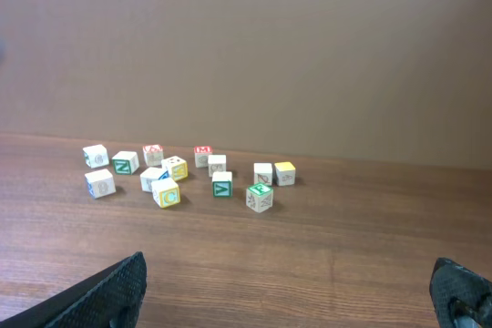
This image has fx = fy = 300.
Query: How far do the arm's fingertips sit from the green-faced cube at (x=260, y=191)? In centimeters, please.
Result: 34.2 cm.
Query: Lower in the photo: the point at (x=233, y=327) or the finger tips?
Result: The point at (x=233, y=327).
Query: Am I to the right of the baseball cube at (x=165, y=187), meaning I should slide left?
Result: Yes.
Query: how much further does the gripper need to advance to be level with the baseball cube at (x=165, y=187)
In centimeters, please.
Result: 30.3 cm.
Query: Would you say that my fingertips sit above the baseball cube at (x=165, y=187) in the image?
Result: No.
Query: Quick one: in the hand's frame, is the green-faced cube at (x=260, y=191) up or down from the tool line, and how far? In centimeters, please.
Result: Down: 14.7 cm.
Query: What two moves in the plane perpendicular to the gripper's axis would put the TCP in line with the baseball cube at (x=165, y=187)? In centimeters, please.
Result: Left: 18.1 cm, down: 13.8 cm.
